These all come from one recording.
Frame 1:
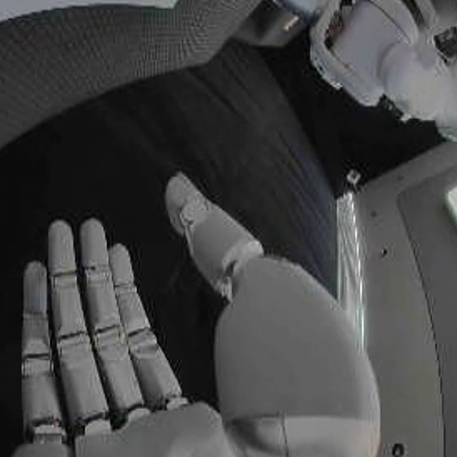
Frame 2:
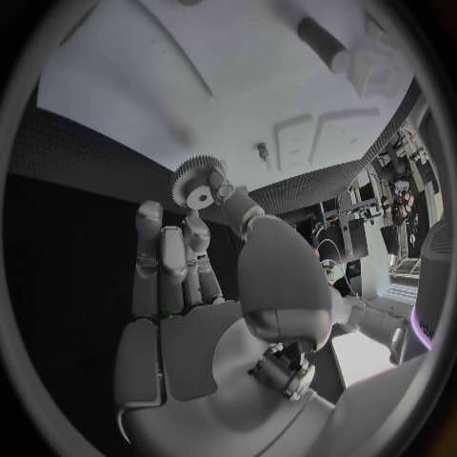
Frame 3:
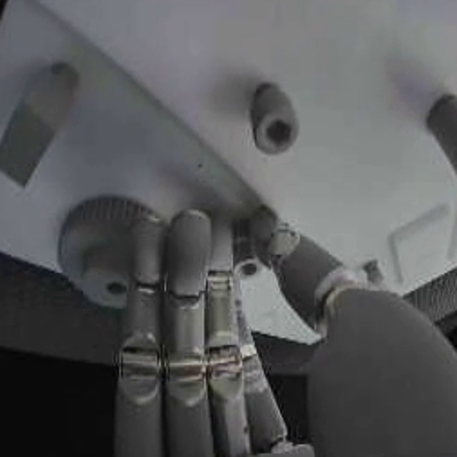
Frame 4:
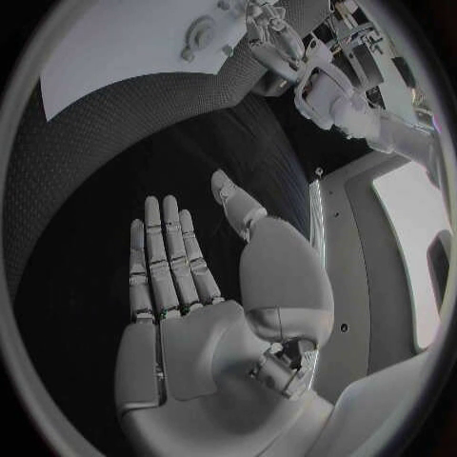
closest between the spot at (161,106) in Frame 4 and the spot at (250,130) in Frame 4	the spot at (161,106) in Frame 4
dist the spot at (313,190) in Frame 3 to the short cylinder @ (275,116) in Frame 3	5.4 centimetres
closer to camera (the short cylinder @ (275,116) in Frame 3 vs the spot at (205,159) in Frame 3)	the short cylinder @ (275,116) in Frame 3
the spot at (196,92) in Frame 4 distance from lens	28.6 centimetres
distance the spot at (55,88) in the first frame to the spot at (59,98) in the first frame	2.4 centimetres
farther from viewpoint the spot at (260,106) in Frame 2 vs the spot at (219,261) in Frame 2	the spot at (219,261) in Frame 2
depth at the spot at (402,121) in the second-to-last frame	8.0 centimetres
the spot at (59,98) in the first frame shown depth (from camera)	24.9 centimetres
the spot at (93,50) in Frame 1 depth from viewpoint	24.5 centimetres
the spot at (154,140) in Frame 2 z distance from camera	12.5 centimetres
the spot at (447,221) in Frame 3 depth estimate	14.0 centimetres
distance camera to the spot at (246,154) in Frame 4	124.1 centimetres
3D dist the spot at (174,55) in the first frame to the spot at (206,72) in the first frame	108.4 centimetres
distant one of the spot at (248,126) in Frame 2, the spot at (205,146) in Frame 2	the spot at (205,146) in Frame 2
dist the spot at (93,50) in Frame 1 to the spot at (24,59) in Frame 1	11.4 centimetres
